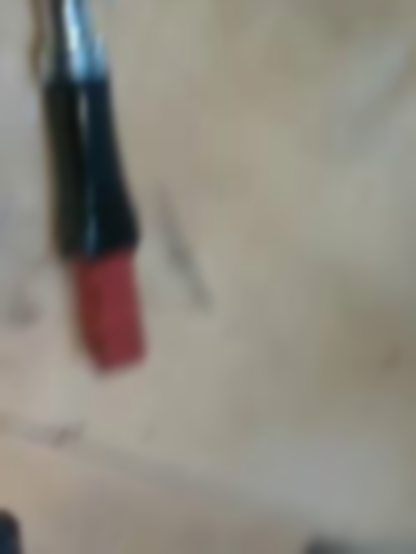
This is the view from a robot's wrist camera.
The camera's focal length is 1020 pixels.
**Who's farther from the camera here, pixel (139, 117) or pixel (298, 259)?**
Pixel (298, 259).

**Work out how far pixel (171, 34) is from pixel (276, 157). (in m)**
0.086 m.

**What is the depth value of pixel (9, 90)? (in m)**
0.387 m.

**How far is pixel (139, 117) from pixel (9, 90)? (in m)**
0.064 m.

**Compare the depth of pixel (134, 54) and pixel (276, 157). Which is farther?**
Pixel (276, 157).

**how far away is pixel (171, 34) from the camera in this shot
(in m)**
0.433 m.

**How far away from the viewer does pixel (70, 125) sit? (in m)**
0.385 m.

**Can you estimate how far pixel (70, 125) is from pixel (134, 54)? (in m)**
0.056 m.

